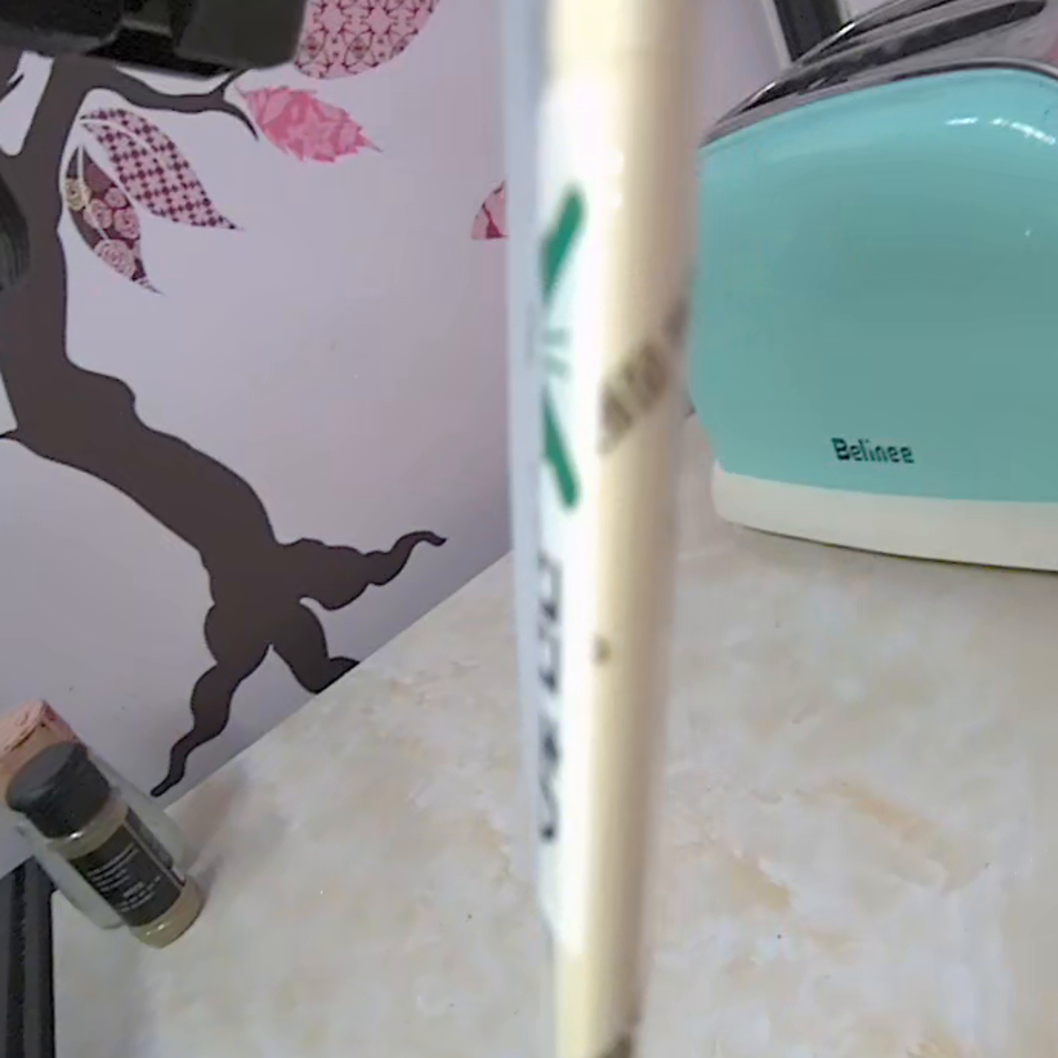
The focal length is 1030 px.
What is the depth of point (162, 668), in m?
0.68
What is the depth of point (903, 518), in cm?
46.9
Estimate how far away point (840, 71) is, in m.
0.42
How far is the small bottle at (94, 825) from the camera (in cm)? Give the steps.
Physical span: about 11.1 cm
Edges: (29, 760), (191, 921)
Apparent span = sqrt((191 - 29)^2 + (921 - 760)^2) = 228 px
Depth = focal length * physical span / apparent span = 1030 * 11.1 / 228 = 50.1 cm
